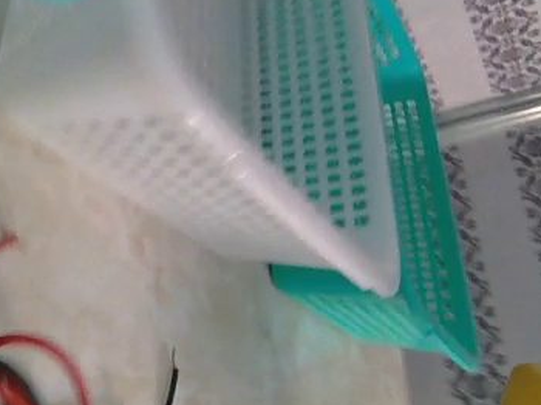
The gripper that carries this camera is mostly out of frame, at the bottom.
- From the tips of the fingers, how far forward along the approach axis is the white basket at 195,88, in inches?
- 4.0 in
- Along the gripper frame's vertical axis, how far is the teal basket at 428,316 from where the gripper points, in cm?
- 18.6 cm down
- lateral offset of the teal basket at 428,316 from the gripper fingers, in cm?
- 15.0 cm to the right
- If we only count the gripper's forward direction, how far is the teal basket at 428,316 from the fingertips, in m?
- 0.245 m
